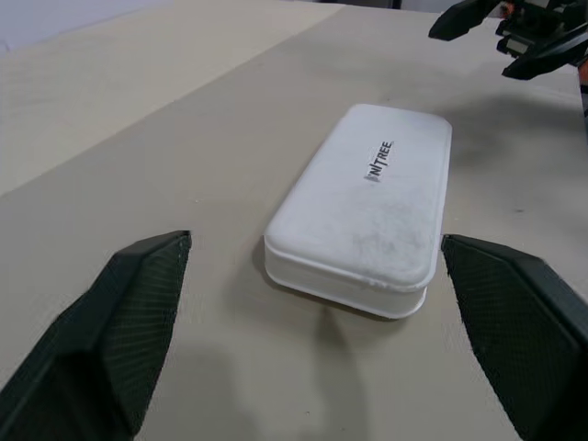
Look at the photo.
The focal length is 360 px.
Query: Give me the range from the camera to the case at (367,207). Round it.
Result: 19 cm.
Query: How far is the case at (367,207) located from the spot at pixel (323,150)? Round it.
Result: 7 cm.
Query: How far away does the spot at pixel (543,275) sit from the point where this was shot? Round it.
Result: 7 cm.
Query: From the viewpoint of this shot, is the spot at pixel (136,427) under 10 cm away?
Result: Yep.
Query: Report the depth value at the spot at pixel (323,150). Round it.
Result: 25 cm.
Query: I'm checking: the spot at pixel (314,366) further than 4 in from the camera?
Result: Yep.
